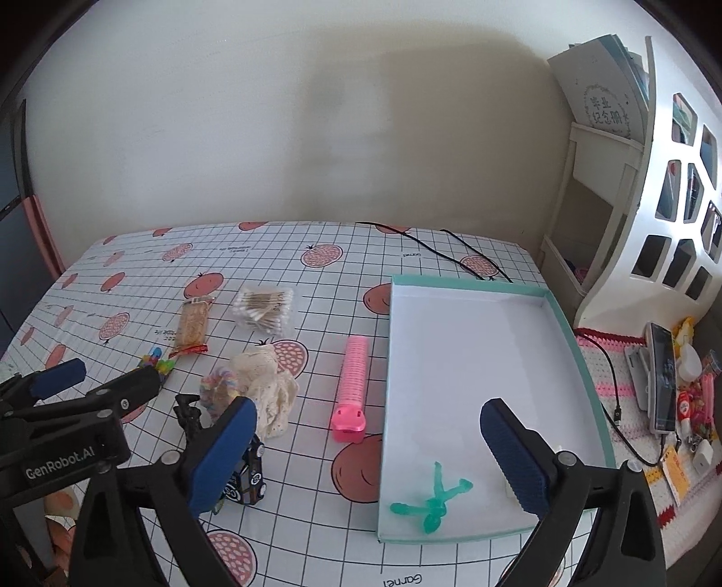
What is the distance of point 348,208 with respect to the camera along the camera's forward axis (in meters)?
0.582

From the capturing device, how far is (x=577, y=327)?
319 mm

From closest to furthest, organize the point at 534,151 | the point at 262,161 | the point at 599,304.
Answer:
the point at 599,304, the point at 534,151, the point at 262,161

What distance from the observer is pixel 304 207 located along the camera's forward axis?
58.9cm

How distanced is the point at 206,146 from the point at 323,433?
2.183 feet

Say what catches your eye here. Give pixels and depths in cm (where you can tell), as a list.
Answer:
- stand (639, 375)
- white cut-out shelf (668, 217)
- pink hair roller (354, 384): 24.4 cm
- black cable (472, 248)
- teal-rimmed white box (465, 361): 28.7 cm

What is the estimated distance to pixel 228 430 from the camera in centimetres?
8.1

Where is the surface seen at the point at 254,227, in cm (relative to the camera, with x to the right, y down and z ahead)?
(-23.1, -18.9, 52.3)

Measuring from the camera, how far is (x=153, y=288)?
388mm

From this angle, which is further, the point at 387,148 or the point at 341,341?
the point at 387,148

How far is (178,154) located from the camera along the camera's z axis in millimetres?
494

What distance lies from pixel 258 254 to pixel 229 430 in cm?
42.2

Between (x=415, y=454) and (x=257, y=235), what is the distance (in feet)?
1.548

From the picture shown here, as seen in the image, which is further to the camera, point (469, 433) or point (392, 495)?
point (469, 433)

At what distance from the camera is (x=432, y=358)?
0.292 m

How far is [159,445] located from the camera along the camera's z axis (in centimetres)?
20.5

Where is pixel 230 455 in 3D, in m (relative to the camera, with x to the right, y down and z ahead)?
(-0.046, 0.047, 0.079)

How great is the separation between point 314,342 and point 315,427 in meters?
0.103
